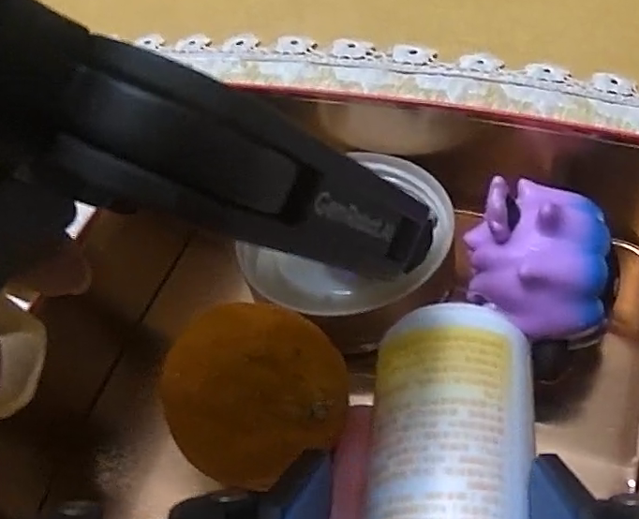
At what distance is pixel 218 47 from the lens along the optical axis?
0.406 meters

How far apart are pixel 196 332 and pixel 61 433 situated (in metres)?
0.074

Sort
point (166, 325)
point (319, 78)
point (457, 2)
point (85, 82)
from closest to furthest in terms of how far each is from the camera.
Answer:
1. point (85, 82)
2. point (166, 325)
3. point (319, 78)
4. point (457, 2)

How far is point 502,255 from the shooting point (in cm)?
20.1

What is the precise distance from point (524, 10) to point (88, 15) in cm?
31.0

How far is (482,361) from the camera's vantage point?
0.563 feet

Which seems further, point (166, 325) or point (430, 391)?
point (166, 325)

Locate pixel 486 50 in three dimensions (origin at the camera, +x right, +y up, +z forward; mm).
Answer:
(87, 114, 358)

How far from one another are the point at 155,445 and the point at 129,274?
2.45 inches

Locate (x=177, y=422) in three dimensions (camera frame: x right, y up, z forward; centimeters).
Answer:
(-4.1, -4.5, 18.9)

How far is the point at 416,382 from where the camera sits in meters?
0.171

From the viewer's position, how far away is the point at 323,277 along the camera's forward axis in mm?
226

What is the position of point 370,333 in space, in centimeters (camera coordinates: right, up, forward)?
(1.6, -2.3, 22.0)

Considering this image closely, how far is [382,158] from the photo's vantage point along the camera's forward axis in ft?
0.853

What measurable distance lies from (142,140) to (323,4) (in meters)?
0.356

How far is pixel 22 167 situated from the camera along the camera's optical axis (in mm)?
101

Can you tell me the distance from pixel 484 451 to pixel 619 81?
0.801 feet

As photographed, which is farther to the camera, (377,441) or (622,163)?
(622,163)

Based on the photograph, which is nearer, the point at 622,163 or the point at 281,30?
the point at 622,163

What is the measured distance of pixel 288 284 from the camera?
0.228 metres

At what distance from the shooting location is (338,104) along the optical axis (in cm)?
25.3

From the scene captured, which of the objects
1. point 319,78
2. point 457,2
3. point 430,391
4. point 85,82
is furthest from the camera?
point 457,2

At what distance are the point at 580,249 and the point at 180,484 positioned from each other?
0.148m
